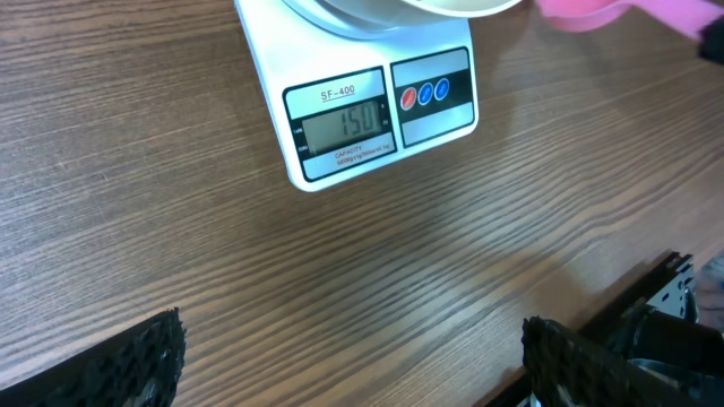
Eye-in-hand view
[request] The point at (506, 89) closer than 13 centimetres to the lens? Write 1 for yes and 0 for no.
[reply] 0
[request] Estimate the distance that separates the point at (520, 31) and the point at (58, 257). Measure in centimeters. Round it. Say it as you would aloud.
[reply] thirty-five centimetres
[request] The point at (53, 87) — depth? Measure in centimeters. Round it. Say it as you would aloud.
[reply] seventeen centimetres
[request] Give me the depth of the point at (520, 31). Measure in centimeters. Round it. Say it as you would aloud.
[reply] thirty centimetres
